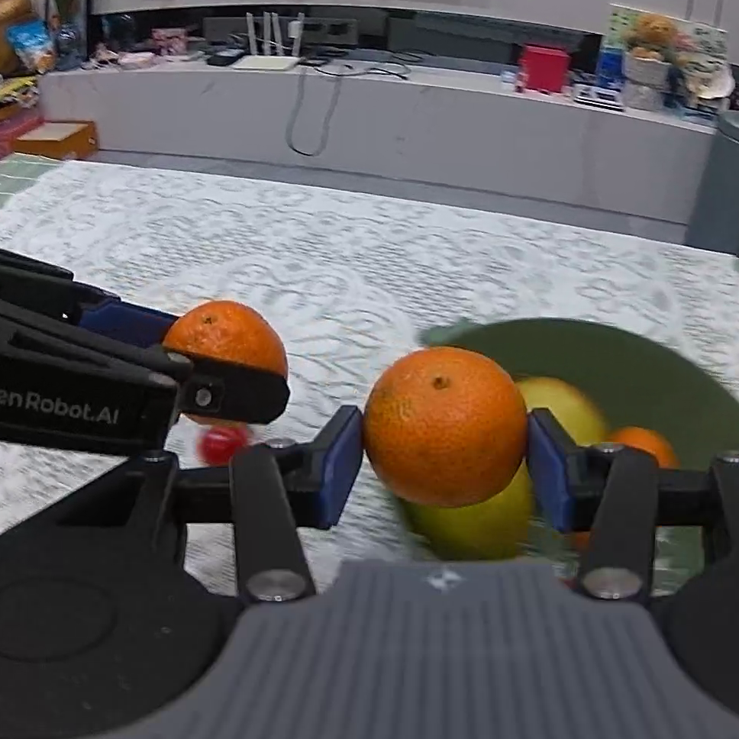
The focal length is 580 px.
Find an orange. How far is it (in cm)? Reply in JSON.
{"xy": [443, 430], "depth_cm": 12.8}
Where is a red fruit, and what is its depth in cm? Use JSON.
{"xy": [218, 440], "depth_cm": 30.5}
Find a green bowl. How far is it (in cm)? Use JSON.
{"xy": [638, 382], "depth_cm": 32.5}
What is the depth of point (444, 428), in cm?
12.9
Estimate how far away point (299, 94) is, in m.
1.641
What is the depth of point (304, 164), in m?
1.756
